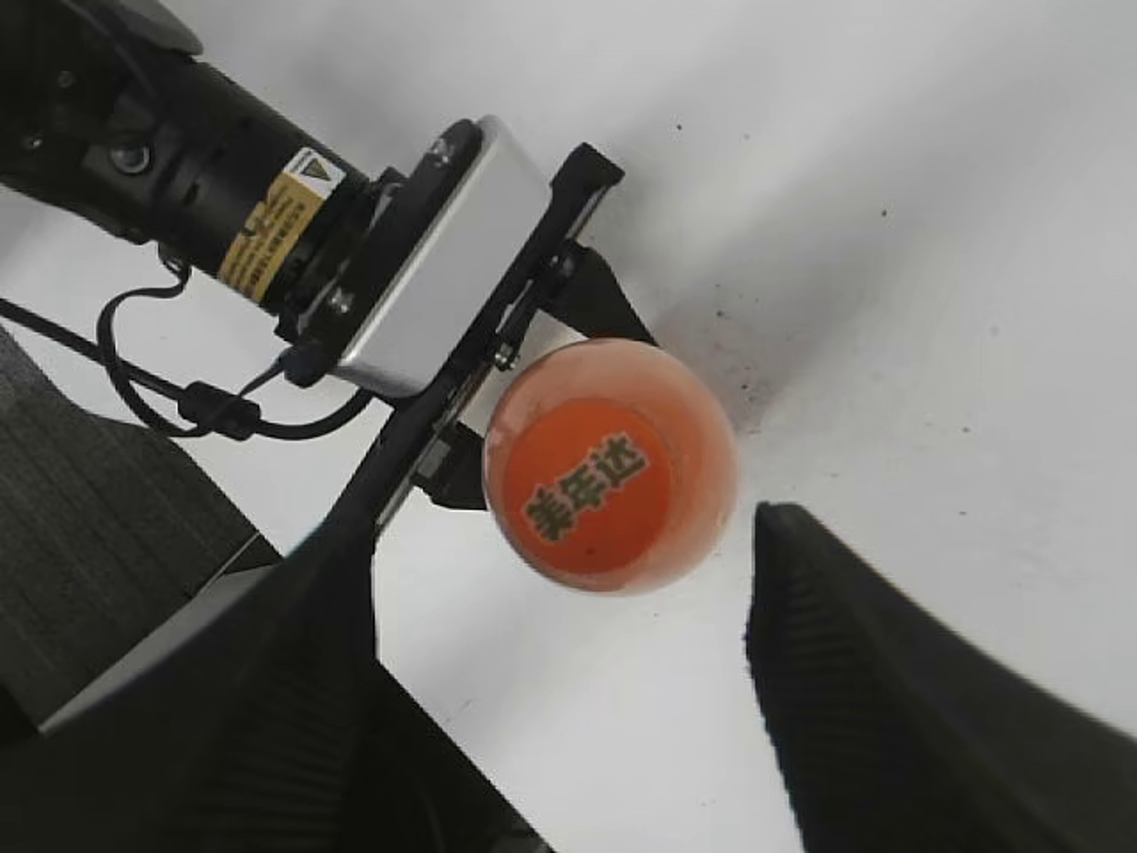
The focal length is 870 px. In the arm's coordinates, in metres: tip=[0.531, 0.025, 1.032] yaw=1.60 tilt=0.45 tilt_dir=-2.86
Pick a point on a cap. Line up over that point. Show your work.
Cap: at (587, 496)
Spot straight below the gripper: (579, 545)
Gap right in the image ≈ 0.001 m
Gap up in the image ≈ 0.009 m
Image right, in the arm's axes = (cos(yaw), sin(yaw)) = (cos(1.60), sin(1.60)) = (-0.029, 1.000)
Image up, in the arm's axes = (-sin(yaw), cos(yaw)) = (-1.000, -0.029)
Move = gap right × image right + gap up × image up = 0.001 × (-0.029, 1.000) + 0.009 × (-1.000, -0.029) = (-0.009, 0.001) m
Target = tip + move = (0.531, 0.025) + (-0.009, 0.001) = (0.522, 0.026) m
Length of the move = √((-0.009)² + 0.001²) = 0.009 m
Lined up to begin with (within 0.02 m)? 0.009 < 0.02, so yes
